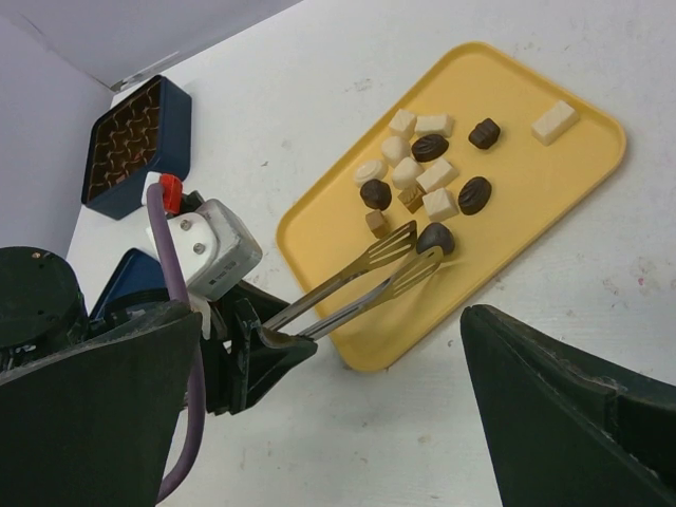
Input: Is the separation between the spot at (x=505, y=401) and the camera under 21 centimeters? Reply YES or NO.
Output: YES
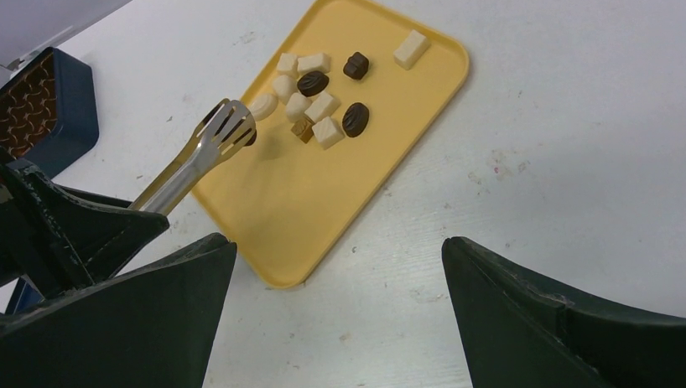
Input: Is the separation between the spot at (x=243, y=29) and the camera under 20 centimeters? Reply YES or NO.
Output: NO
